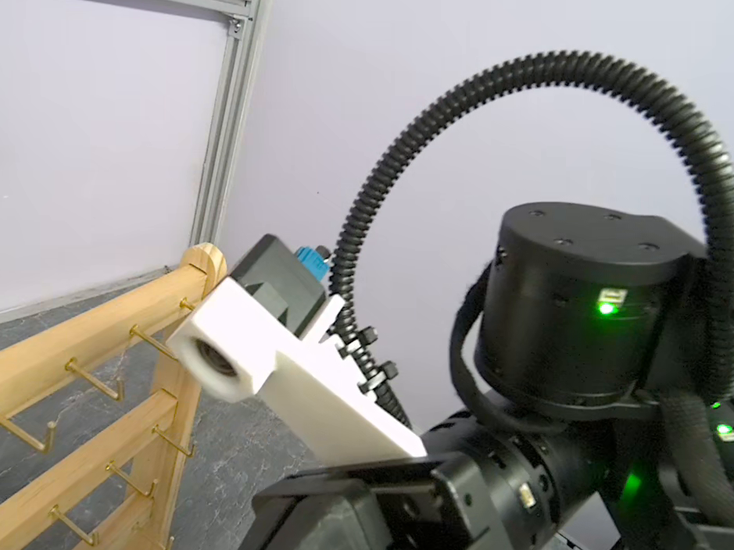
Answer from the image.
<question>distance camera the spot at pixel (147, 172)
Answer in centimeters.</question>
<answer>It's about 74.8 centimeters away.</answer>
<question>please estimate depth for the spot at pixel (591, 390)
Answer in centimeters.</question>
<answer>I'd say 18.9 centimeters.</answer>
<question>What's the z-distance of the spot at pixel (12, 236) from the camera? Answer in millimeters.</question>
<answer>About 595 millimeters.</answer>
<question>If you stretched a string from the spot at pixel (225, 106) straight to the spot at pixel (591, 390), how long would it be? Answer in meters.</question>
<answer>Somewhere around 0.753 meters.</answer>
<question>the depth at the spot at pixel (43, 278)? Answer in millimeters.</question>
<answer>Close to 655 millimeters.</answer>
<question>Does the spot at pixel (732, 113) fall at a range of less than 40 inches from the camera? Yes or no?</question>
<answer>Yes.</answer>
